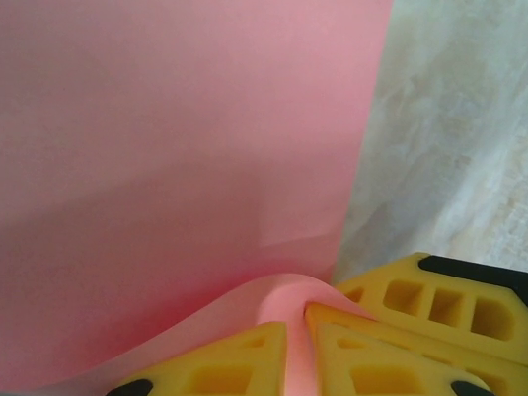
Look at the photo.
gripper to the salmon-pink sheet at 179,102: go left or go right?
Left
